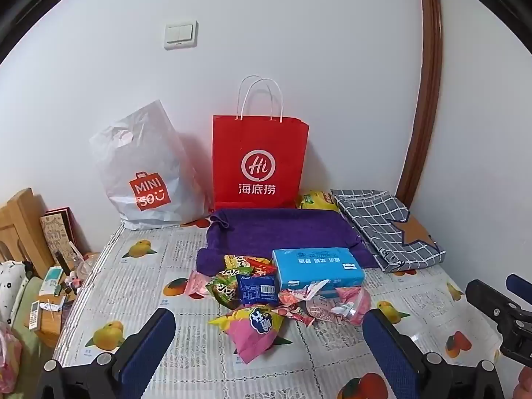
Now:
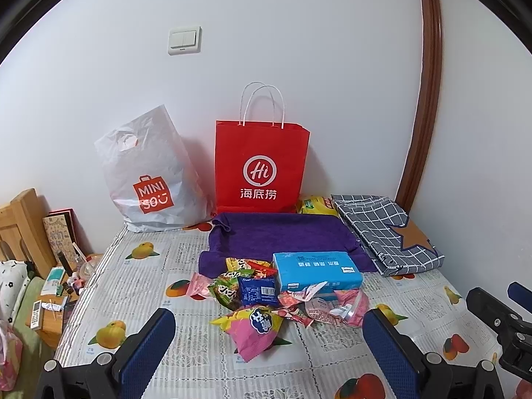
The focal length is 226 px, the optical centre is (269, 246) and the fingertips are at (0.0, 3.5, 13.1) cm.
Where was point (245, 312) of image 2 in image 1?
[244, 312]
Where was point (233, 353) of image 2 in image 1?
[232, 354]
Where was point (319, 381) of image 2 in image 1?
[321, 381]
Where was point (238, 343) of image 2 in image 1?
[237, 343]
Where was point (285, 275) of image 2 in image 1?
[285, 273]
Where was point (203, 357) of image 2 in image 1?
[201, 358]
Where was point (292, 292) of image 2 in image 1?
[293, 290]
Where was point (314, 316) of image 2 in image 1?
[315, 314]
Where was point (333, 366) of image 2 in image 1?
[335, 365]
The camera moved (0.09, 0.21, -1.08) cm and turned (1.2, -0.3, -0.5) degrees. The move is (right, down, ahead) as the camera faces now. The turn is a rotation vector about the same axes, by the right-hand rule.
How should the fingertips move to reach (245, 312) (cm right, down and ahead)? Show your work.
Same point in image 1: (244, 312)
Lens distortion: small
Corrected for the turn = (244, 312) rotated by (-1.2, 0.3, 0.5) degrees = (244, 317)
Parallax in y = 317 - 312 = 5 px, too small to triangulate
Depth: about 29.2 cm
Right of the camera: about -3.2 cm
Down from the camera: about 8.9 cm
From the fingertips = (right, down, depth) - fingertips = (-3.2, 8.9, 29.2) - (0.0, 3.5, 13.1) = (-3.2, 5.4, 16.1) cm
Between the fingers? no
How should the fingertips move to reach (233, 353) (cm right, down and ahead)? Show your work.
Same point in image 1: (232, 354)
Lens distortion: too large to triangulate
Depth: about 29.5 cm
Right of the camera: about -5.3 cm
Down from the camera: about 15.5 cm
From the fingertips = (right, down, depth) - fingertips = (-5.3, 15.5, 29.5) - (0.0, 3.5, 13.1) = (-5.3, 12.0, 16.4) cm
Between the fingers? no
